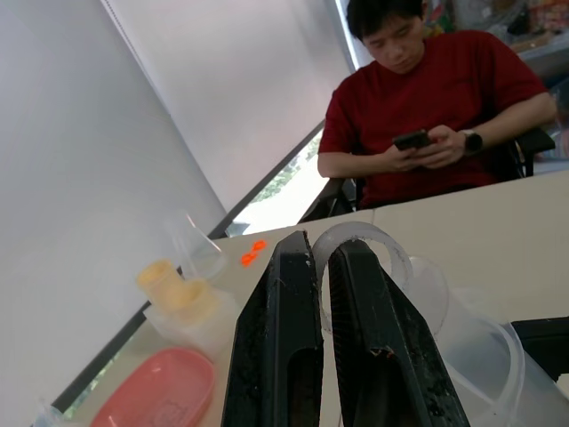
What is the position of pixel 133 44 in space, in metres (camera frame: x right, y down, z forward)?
(-0.364, -0.414, 0.831)

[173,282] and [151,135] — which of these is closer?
[173,282]

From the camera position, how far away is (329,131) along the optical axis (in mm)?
1072

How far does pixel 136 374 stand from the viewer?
43.3 cm

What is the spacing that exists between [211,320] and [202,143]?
2.129 ft

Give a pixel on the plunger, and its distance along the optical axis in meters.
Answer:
(359, 229), 0.090 meters

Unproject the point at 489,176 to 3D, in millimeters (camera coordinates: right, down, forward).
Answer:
(535, -104, 903)

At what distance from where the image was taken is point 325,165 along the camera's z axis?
1.070 m

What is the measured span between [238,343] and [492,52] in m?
1.105

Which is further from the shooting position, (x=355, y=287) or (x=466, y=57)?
(x=466, y=57)

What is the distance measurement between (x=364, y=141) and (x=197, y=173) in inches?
19.13

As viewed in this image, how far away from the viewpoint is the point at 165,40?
35.66 inches

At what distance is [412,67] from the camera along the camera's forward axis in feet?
3.144

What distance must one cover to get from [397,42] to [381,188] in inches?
15.23

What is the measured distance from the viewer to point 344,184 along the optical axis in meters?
1.077

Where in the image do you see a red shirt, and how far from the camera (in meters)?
(427, 98), 0.939 meters

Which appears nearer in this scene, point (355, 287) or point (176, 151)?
point (355, 287)

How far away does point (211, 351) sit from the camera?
0.434 metres

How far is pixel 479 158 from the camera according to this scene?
2.963ft
